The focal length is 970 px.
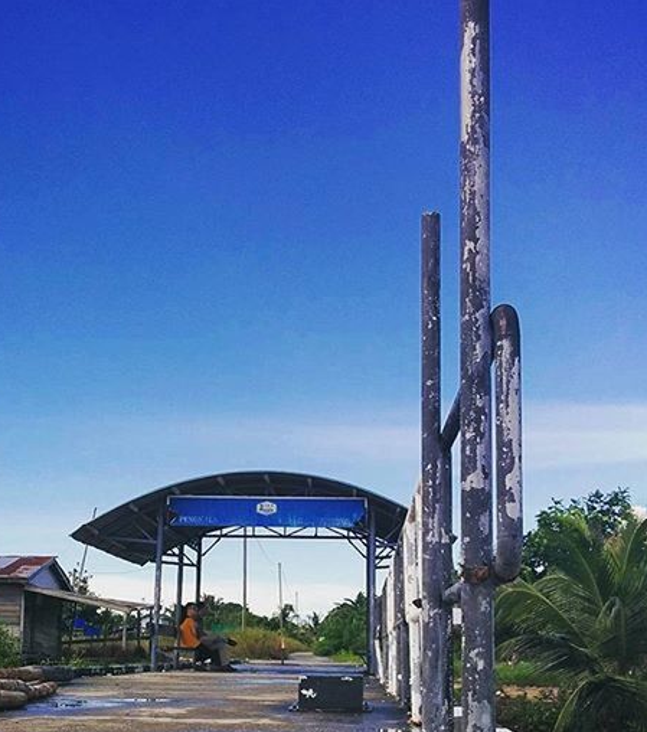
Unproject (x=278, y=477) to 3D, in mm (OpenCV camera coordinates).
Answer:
(-962, 2412, 20894)

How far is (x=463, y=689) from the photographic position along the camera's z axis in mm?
3327

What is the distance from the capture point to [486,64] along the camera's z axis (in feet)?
12.3

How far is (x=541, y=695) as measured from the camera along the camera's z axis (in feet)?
54.6

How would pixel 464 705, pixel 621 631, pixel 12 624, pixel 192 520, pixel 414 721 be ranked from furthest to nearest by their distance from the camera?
pixel 12 624
pixel 192 520
pixel 621 631
pixel 414 721
pixel 464 705

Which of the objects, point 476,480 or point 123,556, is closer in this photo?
point 476,480

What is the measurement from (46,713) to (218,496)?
1267 cm

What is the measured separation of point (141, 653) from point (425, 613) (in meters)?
27.8

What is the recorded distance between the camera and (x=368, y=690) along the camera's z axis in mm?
12691

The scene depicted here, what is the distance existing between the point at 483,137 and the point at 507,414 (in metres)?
1.15

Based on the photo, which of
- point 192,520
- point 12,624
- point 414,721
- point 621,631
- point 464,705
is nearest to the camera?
point 464,705

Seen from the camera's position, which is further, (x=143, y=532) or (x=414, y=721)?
(x=143, y=532)

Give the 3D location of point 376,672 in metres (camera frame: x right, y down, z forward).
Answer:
(1.00, 5.73, 17.92)

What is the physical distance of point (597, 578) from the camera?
501 inches

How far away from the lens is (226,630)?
41786 mm

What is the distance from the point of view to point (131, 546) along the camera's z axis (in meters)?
23.4

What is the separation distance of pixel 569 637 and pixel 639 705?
4.46 ft

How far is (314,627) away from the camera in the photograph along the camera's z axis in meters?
69.8

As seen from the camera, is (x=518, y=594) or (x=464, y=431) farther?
(x=518, y=594)

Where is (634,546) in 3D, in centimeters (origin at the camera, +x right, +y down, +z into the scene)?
(405, 235, 1254)

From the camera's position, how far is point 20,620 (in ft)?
82.9

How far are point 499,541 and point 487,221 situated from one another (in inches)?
47.8

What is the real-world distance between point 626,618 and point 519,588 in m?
1.38
